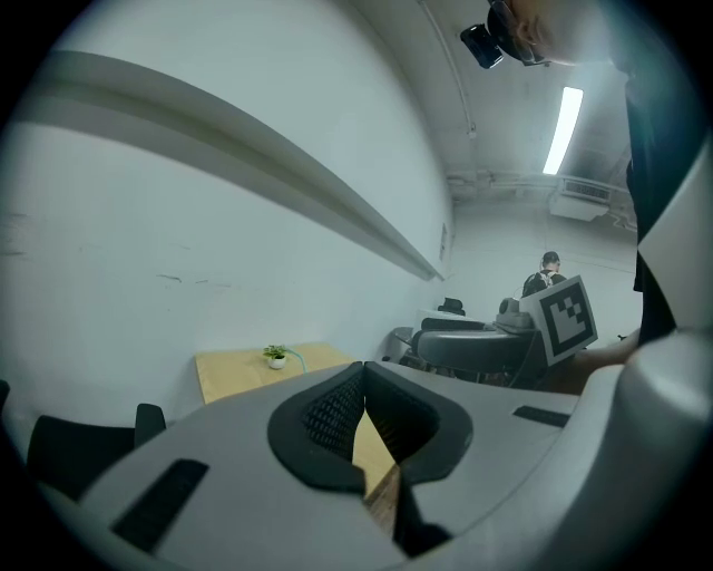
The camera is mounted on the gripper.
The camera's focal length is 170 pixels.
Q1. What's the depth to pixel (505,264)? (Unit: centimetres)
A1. 227.8

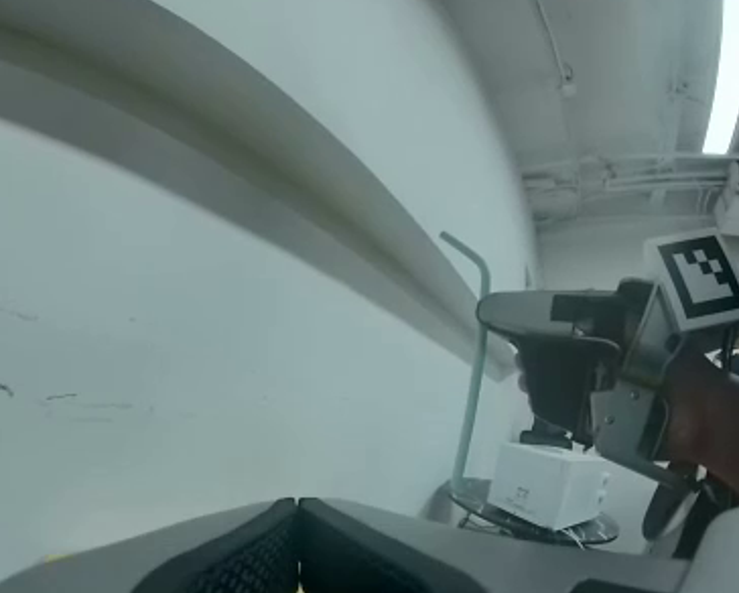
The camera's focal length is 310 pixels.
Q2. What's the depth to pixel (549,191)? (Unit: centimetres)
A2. 268.0

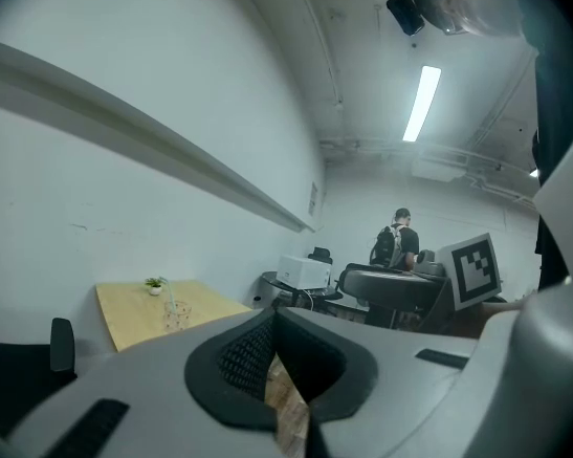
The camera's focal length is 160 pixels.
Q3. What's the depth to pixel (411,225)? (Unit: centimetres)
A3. 266.0

